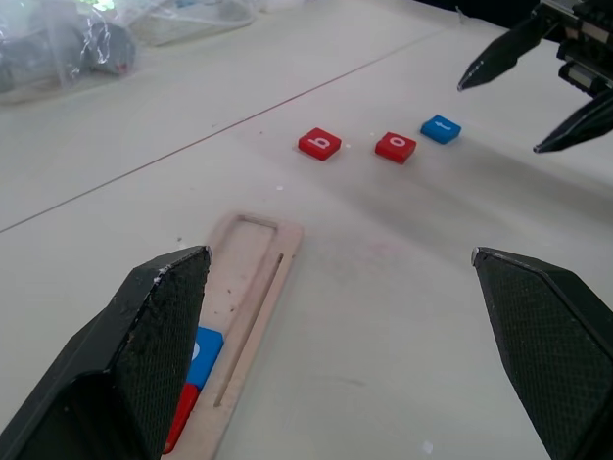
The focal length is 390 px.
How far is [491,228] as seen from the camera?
0.956ft

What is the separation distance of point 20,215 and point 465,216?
31.8 centimetres

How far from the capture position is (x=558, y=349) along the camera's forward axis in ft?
0.223

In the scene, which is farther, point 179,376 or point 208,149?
point 208,149

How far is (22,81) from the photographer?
337 millimetres

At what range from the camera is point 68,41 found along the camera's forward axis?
1.166ft

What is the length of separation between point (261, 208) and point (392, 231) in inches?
3.77

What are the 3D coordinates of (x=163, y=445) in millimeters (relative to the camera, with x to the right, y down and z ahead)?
(-27, 41, 71)

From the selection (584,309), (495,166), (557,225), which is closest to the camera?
(584,309)

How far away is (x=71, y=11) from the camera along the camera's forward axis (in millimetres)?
366

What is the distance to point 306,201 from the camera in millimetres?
294

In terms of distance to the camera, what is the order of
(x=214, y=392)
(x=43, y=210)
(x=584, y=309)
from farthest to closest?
1. (x=43, y=210)
2. (x=214, y=392)
3. (x=584, y=309)

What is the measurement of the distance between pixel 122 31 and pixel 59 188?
20.7cm

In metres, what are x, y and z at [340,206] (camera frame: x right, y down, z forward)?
(0.026, -0.018, 0.293)

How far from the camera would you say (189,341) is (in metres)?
0.086

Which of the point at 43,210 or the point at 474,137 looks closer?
the point at 43,210

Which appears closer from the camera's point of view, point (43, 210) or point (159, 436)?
point (159, 436)

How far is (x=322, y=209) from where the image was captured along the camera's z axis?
0.289m

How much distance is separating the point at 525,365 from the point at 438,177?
27.5 cm

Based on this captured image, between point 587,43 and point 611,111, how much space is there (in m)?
0.054

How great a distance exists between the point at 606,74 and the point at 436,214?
13.8cm

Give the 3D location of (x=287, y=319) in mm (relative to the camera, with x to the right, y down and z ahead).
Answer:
(-11, 52, 221)

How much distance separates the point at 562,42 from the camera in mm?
260
